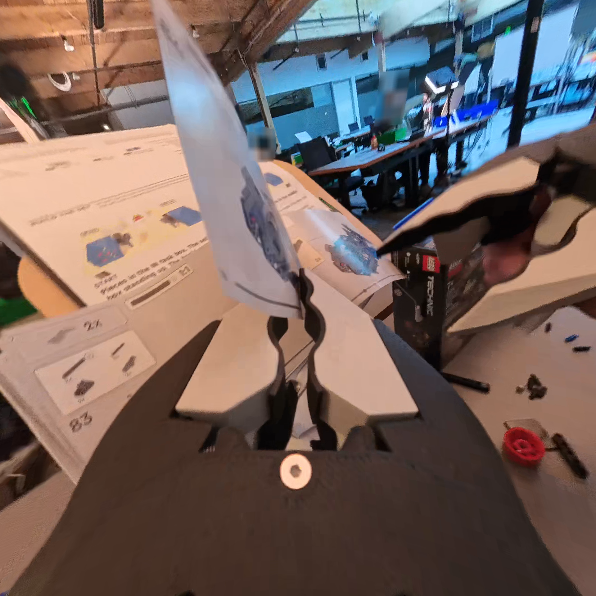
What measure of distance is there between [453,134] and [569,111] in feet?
8.510

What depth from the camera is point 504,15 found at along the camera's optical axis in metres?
4.890

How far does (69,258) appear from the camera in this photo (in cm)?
19.1

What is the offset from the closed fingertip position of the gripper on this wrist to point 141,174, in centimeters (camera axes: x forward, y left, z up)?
(12.0, 17.0, 11.8)

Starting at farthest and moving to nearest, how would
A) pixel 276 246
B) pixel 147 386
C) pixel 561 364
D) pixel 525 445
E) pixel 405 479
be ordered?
pixel 561 364
pixel 525 445
pixel 276 246
pixel 147 386
pixel 405 479

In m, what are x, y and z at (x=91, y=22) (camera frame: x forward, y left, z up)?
(3.169, 2.614, 3.491)

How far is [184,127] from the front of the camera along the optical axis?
6.6 centimetres

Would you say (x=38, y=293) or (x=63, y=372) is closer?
(x=63, y=372)

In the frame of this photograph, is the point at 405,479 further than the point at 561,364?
No

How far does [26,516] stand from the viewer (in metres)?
0.349

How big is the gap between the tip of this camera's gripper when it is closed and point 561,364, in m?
0.403

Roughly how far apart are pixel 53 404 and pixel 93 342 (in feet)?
0.126

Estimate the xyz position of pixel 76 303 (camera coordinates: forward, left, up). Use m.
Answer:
(0.179, 0.158, -0.004)

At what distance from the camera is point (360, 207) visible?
3384mm

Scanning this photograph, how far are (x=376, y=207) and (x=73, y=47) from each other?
17.080ft

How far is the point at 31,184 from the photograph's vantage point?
0.230 metres

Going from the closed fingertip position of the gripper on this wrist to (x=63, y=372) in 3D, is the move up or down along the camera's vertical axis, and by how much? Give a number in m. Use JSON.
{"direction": "down", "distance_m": 0.060}

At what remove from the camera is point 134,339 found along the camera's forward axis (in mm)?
176

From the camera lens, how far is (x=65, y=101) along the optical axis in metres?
4.933

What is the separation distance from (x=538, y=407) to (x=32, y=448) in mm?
2211

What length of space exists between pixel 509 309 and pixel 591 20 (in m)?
6.800

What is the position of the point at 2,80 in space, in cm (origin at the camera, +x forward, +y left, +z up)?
(370.1, 436.7, 321.9)

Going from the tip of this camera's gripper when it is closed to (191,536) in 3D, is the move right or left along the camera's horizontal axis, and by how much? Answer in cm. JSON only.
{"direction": "left", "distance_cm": 1.8}

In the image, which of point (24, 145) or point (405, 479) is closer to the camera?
point (405, 479)

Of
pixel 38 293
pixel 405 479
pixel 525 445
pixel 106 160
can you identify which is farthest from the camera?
pixel 106 160

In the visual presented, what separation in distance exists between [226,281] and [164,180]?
267mm

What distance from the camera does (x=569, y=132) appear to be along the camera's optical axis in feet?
0.491
